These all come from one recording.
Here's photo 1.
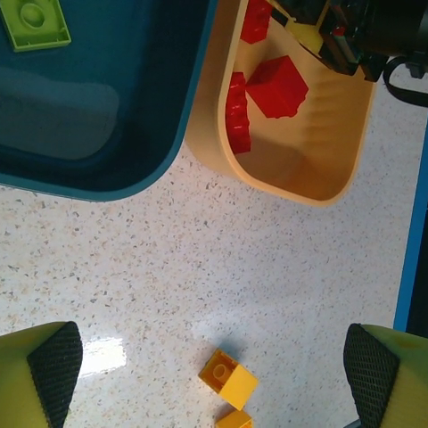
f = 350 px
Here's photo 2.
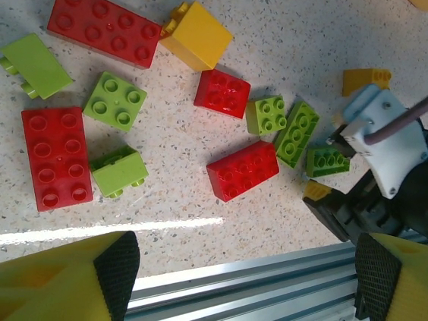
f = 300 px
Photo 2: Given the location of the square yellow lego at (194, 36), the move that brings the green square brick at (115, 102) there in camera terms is 51 mm right, 48 mm up and 12 mm forward.
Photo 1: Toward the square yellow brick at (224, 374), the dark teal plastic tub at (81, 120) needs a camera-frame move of 97 mm right, 205 mm down and 81 mm forward.
